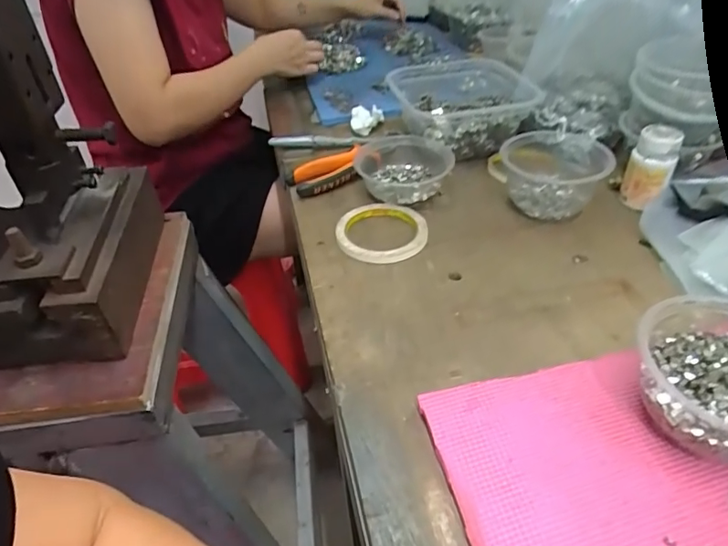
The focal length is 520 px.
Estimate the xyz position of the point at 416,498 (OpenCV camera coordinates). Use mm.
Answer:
(35, 148, 340)

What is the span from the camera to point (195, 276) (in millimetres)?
712

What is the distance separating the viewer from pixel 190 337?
2.685ft

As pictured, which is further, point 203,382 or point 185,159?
point 203,382

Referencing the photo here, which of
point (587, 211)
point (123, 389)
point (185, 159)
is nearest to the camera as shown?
point (123, 389)

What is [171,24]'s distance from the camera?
28.69 inches

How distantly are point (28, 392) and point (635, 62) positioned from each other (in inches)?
27.23

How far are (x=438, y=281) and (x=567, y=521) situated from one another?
0.241 m

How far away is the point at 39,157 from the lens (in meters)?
0.449

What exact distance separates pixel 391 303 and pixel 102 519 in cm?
28.5

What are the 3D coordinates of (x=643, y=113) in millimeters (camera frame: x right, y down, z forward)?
(315, -180, 583)

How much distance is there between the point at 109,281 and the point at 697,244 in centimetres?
56.8

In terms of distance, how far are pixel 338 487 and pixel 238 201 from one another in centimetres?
61.7

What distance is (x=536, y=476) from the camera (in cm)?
33.7

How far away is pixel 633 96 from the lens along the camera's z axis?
589 mm

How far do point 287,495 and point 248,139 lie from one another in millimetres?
691

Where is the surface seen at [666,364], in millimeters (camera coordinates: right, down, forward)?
(209, 63, 357)

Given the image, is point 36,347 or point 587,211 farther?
point 587,211

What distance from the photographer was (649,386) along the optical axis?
13.82 inches

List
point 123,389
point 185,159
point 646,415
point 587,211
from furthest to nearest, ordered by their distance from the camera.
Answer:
point 185,159 → point 587,211 → point 123,389 → point 646,415

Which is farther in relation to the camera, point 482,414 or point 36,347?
point 36,347

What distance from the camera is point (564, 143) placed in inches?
25.91

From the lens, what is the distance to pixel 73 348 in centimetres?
47.1
